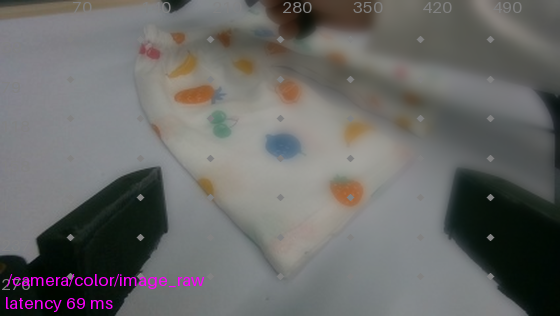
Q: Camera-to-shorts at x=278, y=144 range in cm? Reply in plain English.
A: The depth is 22.6 cm.
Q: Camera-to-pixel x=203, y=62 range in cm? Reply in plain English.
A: 28.5 cm from the camera.
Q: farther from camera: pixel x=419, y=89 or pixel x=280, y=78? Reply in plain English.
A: It would be pixel x=419, y=89.
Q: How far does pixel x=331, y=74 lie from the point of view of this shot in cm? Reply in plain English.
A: 31.6 cm or so.
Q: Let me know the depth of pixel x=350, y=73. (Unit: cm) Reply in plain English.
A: 32.9 cm from the camera.
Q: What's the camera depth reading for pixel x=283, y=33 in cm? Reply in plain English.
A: Pixel x=283, y=33 sits about 29.3 cm away.
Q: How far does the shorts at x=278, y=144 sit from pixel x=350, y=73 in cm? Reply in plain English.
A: I get 15.8 cm.
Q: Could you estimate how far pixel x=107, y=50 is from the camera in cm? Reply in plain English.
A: Estimated at 28.6 cm.
